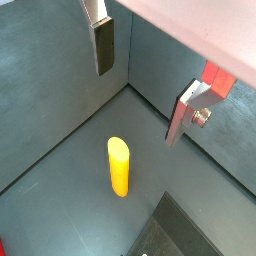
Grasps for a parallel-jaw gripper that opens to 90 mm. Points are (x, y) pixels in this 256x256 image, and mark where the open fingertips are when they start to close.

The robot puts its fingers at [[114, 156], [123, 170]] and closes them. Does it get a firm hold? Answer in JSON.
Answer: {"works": false, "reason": "too_narrow"}

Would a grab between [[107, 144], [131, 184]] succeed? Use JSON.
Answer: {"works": true}

